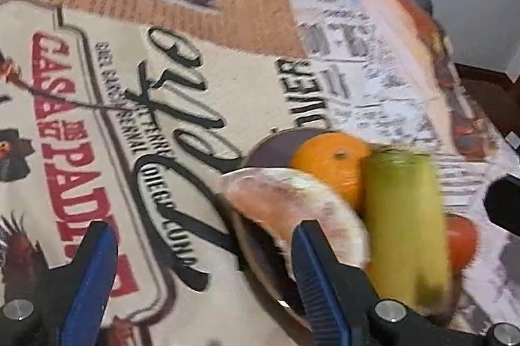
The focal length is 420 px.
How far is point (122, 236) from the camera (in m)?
0.239
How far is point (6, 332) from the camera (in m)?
0.062
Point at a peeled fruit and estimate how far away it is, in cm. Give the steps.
Position in the image: (278, 200)
Edge pixels: (275, 240), (327, 185)
Size in pixels = √((327 - 275)² + (240 - 185)²) = 76 px
Physical size ≈ 4.4 cm
Depth = focal length · physical size / size in pixels = 420 · 4.4 / 76 = 24.3 cm
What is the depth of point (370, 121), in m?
0.410
